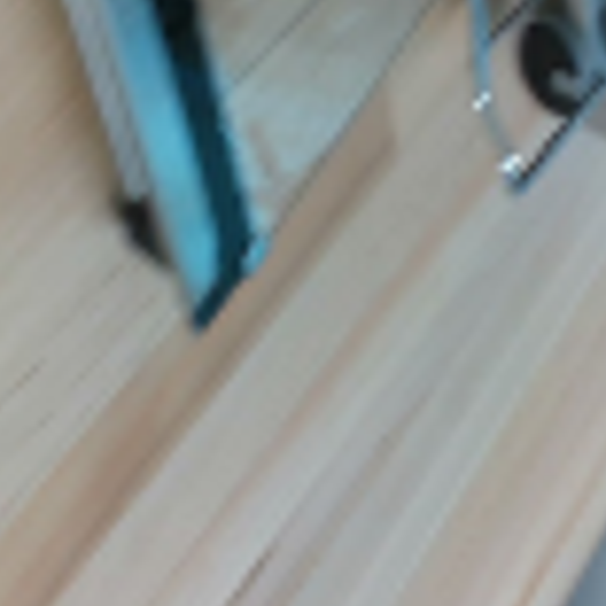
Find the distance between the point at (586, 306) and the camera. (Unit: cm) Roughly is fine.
57 centimeters

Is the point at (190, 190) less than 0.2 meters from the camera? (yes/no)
no

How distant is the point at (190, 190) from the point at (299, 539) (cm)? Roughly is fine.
18 centimeters

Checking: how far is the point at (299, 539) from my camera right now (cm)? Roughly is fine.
42 centimeters

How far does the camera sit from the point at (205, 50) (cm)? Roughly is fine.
27 centimeters

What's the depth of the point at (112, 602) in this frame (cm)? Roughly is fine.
35 centimeters

